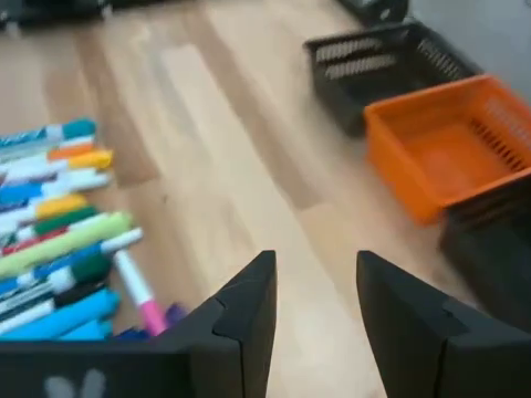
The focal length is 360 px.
Would you say the orange bin at (459, 138) is left or right of the gripper?
right
How far to the left or right of where the gripper is pointing is the pink marker at (139, 291)?
left 114 millimetres
find the forward offset of the pink marker at (139, 291) from the fingertips along the gripper's pointing direction
123 millimetres
Estimate how far from the lens the orange bin at (459, 138) is.
378 millimetres
